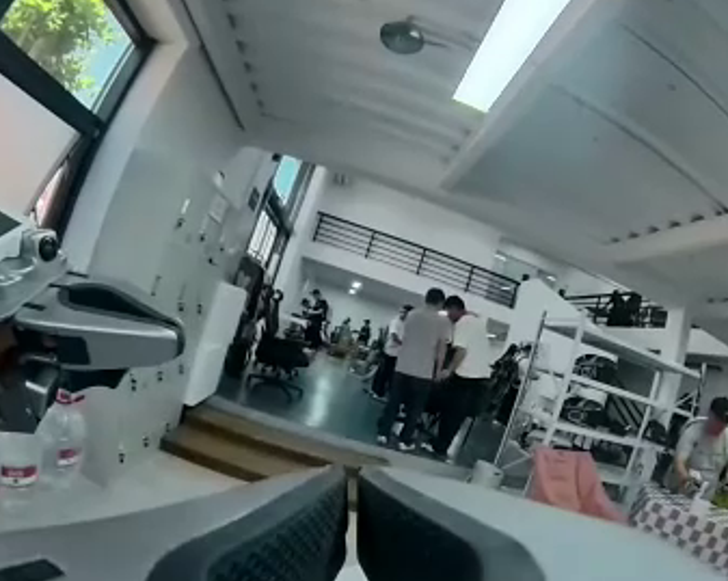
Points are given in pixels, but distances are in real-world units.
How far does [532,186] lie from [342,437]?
3.826 meters

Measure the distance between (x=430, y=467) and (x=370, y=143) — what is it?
13.516ft

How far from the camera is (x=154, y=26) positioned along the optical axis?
2.055 meters

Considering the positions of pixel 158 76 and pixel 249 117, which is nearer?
pixel 158 76

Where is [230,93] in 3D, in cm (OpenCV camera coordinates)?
(-142.4, -214.1, 310.8)

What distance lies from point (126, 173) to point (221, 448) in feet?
8.768

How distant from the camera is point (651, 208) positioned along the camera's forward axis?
3008mm

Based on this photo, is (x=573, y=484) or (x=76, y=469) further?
(x=573, y=484)

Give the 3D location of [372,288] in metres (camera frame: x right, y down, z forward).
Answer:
(0.184, -0.045, 6.859)

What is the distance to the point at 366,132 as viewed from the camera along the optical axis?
12.357 feet

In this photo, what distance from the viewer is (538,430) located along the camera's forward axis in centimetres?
370.1

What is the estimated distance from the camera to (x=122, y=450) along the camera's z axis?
6.549ft

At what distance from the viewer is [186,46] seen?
2.232 m

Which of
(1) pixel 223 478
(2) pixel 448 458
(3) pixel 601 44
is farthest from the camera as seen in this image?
(2) pixel 448 458

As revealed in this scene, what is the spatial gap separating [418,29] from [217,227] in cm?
225.9

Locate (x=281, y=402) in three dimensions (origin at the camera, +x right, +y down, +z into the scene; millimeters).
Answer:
(-1156, 1586, 4384)

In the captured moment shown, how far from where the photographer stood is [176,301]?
2.451 metres

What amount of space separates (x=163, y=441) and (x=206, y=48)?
374.4cm

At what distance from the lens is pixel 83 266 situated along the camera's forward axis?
1.970 m

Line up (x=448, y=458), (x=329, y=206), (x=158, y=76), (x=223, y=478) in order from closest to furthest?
(x=158, y=76), (x=223, y=478), (x=448, y=458), (x=329, y=206)

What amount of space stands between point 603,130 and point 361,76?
2.245m

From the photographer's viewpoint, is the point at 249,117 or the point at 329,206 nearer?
the point at 249,117

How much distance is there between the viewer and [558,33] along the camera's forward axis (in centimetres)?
152.4
